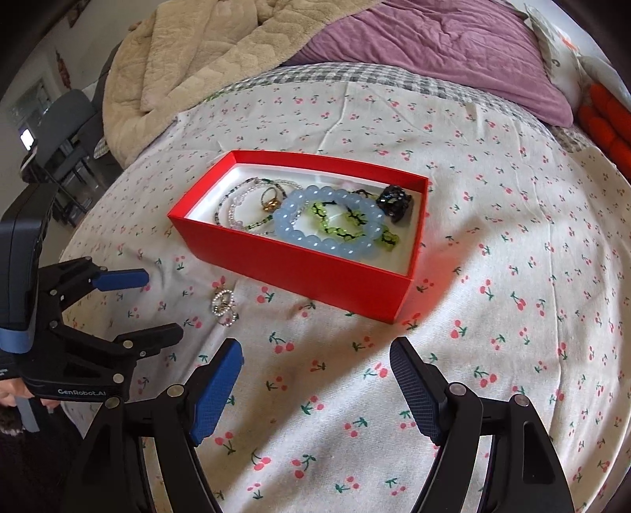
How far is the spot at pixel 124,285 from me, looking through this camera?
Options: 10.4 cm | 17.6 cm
17.6 cm
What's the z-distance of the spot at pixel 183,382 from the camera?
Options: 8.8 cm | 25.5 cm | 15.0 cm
15.0 cm
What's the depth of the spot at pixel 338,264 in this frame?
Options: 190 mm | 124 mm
124 mm
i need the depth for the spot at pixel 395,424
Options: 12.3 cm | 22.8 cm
12.3 cm
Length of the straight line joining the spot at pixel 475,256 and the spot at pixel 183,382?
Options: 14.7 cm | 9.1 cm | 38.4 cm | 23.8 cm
23.8 cm
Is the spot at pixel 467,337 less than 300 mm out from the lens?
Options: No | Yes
Yes
